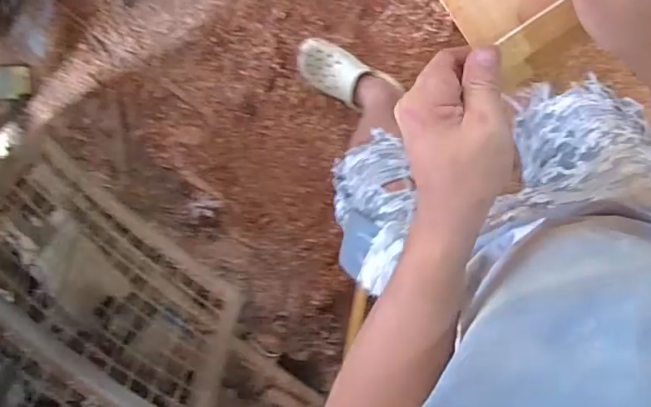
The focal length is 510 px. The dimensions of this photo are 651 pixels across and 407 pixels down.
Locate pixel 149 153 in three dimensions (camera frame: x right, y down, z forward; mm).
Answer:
(-502, -118, 1372)

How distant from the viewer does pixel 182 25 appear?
45.97 inches

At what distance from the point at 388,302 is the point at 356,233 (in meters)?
0.31

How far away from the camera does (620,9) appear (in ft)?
0.82

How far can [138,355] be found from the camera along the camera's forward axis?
41.32 inches

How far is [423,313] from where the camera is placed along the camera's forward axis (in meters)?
0.35

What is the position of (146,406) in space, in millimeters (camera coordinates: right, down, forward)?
(-414, 426, 989)

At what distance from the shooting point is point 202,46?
1.19m

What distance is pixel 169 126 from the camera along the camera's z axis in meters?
1.33

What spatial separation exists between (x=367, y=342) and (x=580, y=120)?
44.4 centimetres

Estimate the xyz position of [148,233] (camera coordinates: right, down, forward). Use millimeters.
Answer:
(-480, 88, 1306)

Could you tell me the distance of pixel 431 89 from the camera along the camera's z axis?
1.033ft

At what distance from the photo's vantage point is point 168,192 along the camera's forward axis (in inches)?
56.24

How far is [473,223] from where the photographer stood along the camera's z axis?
1.086 ft
